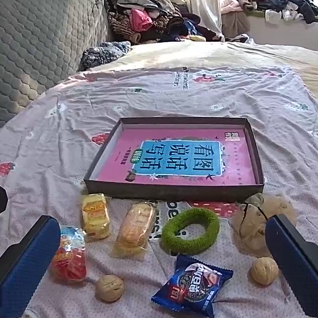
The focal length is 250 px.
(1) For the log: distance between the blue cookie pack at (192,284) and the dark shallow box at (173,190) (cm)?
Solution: 17.4cm
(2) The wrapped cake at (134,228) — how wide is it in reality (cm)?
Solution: 4.0cm
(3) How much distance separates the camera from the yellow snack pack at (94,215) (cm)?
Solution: 34.3cm
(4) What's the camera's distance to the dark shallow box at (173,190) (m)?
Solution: 0.388m
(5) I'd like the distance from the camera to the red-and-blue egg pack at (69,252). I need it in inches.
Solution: 10.3in
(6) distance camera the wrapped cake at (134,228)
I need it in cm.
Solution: 31.7cm
